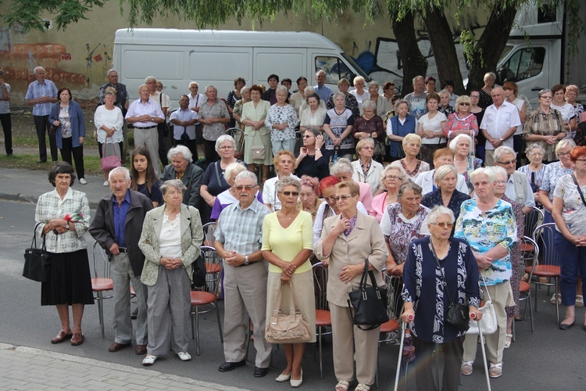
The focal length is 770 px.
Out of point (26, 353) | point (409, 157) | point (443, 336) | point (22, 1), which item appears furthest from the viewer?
point (22, 1)

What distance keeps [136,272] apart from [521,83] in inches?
472

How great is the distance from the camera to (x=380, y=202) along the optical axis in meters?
8.10

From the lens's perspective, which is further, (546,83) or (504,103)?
(546,83)

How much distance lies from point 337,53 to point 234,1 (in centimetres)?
636

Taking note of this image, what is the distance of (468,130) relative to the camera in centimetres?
1256

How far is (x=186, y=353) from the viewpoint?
7543 mm

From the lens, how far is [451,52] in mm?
15172

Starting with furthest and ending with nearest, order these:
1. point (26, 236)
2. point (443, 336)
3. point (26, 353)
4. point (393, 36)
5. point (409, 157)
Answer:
1. point (393, 36)
2. point (26, 236)
3. point (409, 157)
4. point (26, 353)
5. point (443, 336)

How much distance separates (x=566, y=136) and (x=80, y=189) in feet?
29.8

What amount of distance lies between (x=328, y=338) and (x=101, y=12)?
20653mm

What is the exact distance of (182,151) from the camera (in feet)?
31.5

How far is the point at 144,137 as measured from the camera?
50.5ft

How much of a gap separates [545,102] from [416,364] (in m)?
7.62

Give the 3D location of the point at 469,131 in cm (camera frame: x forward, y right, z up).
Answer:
(1255, 290, 104)

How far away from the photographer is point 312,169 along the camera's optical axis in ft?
33.2

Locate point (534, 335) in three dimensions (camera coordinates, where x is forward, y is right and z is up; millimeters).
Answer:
(8023, 2525, -1469)

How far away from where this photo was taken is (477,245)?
271 inches

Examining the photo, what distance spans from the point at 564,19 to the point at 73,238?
40.7 ft

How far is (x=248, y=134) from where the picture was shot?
14.8 m

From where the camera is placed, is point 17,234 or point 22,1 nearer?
point 17,234

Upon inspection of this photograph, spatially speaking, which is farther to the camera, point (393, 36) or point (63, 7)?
point (393, 36)

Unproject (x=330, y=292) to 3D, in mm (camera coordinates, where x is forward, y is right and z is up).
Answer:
(6723, 326, -847)
